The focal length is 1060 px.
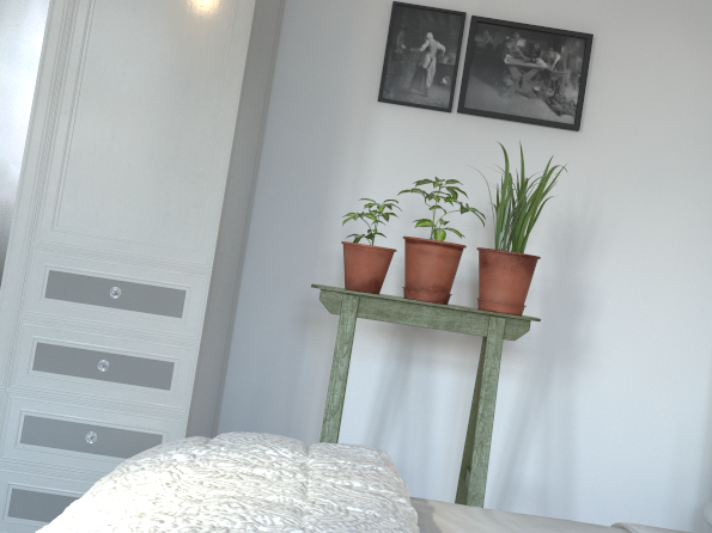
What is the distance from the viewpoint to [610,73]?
3526 mm

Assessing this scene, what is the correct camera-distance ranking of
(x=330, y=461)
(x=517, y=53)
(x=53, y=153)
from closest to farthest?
1. (x=330, y=461)
2. (x=53, y=153)
3. (x=517, y=53)

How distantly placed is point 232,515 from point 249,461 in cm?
34

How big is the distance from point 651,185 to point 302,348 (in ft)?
4.25

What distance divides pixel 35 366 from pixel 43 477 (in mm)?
287

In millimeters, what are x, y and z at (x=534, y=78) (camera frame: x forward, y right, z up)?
(3516, 600, 634)

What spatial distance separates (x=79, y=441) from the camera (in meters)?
2.83

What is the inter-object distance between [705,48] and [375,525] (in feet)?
9.47

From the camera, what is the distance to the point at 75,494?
2.83 meters

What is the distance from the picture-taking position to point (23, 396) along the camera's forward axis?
2826 millimetres

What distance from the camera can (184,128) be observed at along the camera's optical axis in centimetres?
282

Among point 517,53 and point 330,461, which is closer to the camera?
point 330,461

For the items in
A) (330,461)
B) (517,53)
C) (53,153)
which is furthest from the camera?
(517,53)

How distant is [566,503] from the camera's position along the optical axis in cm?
354

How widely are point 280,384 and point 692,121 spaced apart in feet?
5.39

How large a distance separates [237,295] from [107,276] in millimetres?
662

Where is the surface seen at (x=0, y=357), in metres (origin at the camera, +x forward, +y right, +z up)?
(2.83, -0.92, -0.24)

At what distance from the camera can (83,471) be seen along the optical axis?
9.26 feet

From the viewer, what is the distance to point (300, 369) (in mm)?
3555

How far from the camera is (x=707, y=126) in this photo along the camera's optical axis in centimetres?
352

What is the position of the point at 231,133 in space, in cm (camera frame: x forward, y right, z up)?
(281, -33, 35)

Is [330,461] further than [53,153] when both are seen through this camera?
No

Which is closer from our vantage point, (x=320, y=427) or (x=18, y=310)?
(x=18, y=310)
